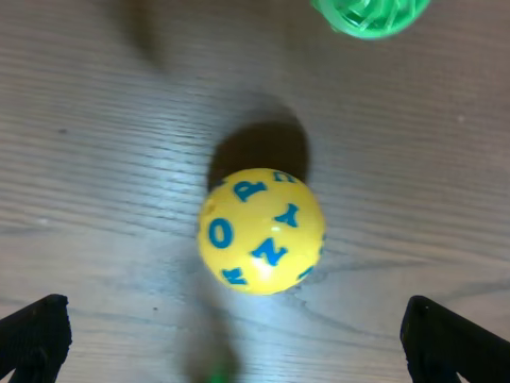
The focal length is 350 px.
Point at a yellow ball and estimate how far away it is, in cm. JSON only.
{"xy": [260, 219], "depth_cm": 15.2}
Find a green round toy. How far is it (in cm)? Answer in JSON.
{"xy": [371, 19], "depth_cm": 14.7}
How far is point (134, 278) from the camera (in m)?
0.235
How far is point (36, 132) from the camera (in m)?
0.189
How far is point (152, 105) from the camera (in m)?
0.185
